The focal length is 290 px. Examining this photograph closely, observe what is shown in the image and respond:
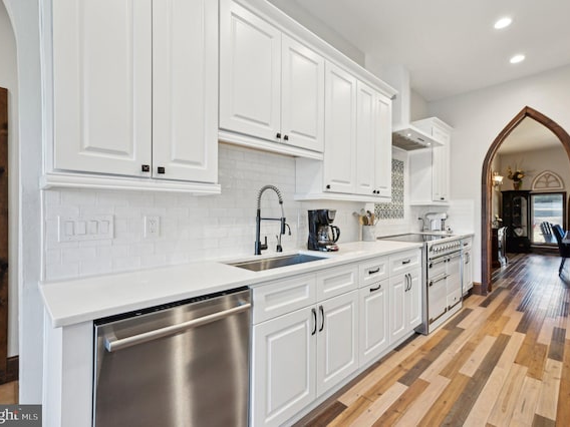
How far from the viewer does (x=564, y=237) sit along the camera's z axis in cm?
569

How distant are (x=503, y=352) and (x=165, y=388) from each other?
2.85 metres

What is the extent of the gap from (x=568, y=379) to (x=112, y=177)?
3.31 metres

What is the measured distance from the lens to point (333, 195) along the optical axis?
241cm

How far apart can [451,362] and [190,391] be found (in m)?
2.18

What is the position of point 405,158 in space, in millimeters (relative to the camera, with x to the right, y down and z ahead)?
(1781, -802, 4261)

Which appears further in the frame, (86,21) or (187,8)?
(187,8)

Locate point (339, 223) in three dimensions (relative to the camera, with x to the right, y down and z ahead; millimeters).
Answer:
(571, 99, 3028)

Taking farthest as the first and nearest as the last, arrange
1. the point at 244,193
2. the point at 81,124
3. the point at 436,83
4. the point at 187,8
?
the point at 436,83, the point at 244,193, the point at 187,8, the point at 81,124

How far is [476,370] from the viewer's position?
2282 mm

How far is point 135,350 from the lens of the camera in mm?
1075

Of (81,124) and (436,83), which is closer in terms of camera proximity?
(81,124)

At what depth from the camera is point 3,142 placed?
7.08 ft

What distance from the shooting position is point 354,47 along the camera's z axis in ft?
10.9

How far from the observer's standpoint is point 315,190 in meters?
2.39

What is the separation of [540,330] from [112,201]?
4.08 metres

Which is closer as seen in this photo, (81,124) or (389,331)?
(81,124)

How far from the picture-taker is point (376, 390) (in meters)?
2.04

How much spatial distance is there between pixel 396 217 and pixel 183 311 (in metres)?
3.49

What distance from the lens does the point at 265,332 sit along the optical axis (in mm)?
1510

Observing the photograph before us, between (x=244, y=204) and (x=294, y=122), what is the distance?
27.4 inches

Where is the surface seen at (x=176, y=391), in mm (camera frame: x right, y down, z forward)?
(-433, 711, 1188)

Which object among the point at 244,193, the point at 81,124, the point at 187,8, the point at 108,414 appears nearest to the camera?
the point at 108,414
